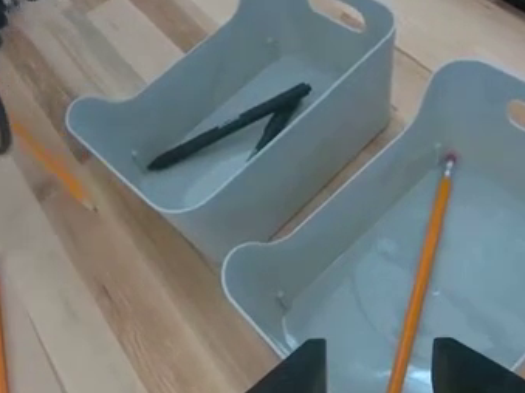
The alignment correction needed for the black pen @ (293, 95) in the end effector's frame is 4.0 cm left and 4.6 cm up.
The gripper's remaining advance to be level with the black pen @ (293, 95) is 31.4 cm.
